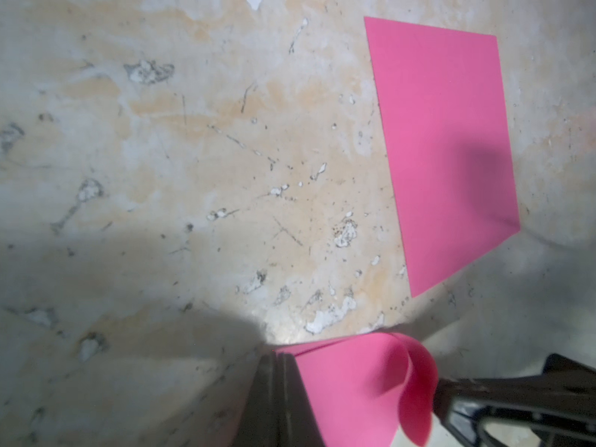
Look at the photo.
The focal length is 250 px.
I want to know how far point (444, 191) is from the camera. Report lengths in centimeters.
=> Close to 17.0 cm.
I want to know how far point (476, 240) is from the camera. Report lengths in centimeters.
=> Close to 18.9 cm.
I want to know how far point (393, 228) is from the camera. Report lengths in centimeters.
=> Close to 14.5 cm.
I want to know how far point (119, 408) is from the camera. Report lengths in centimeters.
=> Close to 7.6 cm.
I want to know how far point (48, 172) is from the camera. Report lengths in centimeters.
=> Close to 6.8 cm.
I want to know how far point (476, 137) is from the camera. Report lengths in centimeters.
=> Close to 19.3 cm.
